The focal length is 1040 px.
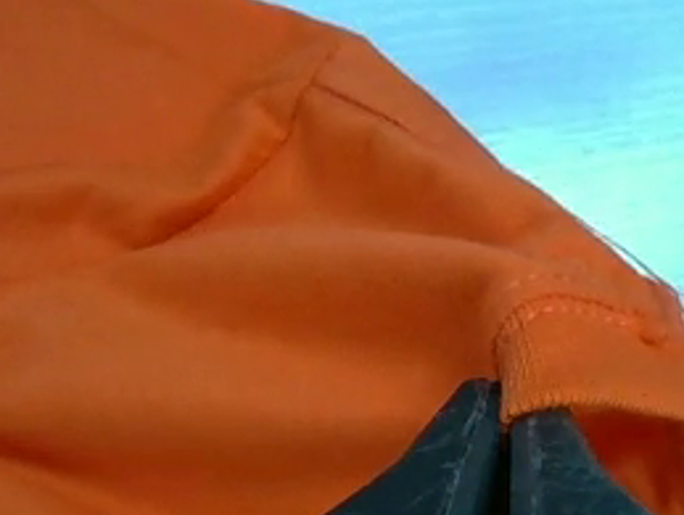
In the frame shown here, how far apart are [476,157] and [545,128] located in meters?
0.037

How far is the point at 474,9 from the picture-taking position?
0.263 meters

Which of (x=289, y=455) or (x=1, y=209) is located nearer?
(x=289, y=455)

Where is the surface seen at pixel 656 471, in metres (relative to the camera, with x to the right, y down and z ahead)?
(0.050, 0.034, 0.159)

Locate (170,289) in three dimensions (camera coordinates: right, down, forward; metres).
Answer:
(-0.033, 0.006, 0.214)

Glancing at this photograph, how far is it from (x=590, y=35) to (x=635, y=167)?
0.038 m

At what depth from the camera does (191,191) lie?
232 mm

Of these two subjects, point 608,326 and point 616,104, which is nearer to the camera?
point 608,326

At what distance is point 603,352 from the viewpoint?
0.468 feet

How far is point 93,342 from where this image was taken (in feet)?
0.686

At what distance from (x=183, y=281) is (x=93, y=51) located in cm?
6.8

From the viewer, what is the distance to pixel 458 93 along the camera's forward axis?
256mm

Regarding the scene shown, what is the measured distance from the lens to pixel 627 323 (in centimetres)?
15.7

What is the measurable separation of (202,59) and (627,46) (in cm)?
10.7

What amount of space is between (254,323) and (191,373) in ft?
0.050

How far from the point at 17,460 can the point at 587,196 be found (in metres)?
0.138

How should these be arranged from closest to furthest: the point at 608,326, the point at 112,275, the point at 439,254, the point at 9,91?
the point at 608,326 → the point at 439,254 → the point at 112,275 → the point at 9,91

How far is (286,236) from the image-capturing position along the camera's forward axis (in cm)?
20.7

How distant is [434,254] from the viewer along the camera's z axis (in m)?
0.191

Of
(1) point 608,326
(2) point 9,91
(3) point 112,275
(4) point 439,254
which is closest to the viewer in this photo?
(1) point 608,326

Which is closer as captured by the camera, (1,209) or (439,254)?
(439,254)

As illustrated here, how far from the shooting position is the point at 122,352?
0.207 meters

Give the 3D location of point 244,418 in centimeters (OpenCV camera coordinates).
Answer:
(-1.7, 3.0, 19.7)
